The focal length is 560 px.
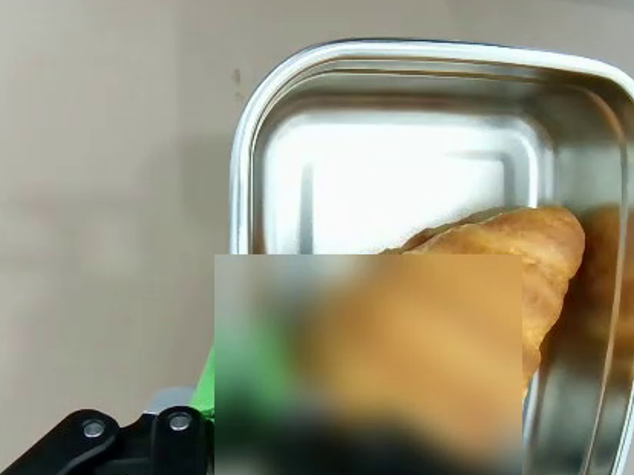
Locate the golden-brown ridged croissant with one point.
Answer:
(519,244)

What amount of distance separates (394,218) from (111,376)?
0.221 m

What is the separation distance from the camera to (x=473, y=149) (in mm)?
209

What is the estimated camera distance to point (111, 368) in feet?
1.077

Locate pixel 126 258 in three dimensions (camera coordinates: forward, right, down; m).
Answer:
(0.331, -0.118, 0.014)

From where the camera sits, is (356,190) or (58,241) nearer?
(356,190)

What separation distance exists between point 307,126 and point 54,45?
0.739ft

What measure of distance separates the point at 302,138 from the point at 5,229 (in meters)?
0.228

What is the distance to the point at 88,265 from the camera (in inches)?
12.83

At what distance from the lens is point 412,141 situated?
0.205 m

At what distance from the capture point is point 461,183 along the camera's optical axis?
21.0cm

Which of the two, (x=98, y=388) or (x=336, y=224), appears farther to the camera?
(x=98, y=388)

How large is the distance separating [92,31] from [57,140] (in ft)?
0.250

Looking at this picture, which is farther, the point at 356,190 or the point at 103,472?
the point at 356,190

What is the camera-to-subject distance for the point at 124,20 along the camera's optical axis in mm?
330

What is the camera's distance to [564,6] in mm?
396

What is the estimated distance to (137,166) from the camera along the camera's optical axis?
33.2 centimetres

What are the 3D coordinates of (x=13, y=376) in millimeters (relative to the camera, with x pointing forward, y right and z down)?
(315, -195, 92)
